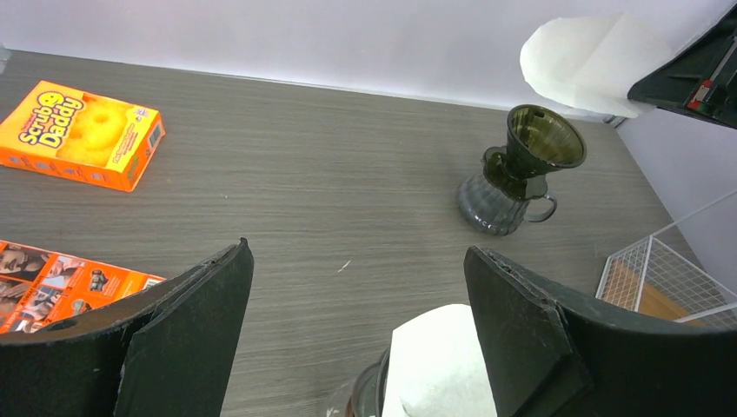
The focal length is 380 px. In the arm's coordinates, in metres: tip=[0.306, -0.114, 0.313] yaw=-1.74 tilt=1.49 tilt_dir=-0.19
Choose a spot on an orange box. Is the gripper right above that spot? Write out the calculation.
Orange box: at (80, 136)
Spot straight below the gripper: (281, 390)
Offset right in the picture ~ -0.265 m
Offset up in the picture ~ 0.244 m
Picture right, in the arm's axes = (cos(yaw), sin(yaw)) = (cos(-1.74), sin(-1.74)) = (-0.168, -0.986)
Picture up, in the arm's axes = (-sin(yaw), cos(yaw)) = (0.986, -0.168)
Move = offset right * picture right + offset up * picture up = -0.265 * (-0.168, -0.986) + 0.244 * (0.986, -0.168) = (0.285, 0.220) m
New position = tip + move = (0.306, -0.114) + (0.285, 0.220) = (0.591, 0.106) m
Length of the move = sqrt(0.285**2 + 0.220**2) = 0.360 m
Lined up (within 0.02 m)? 0.360 >= 0.02, so no
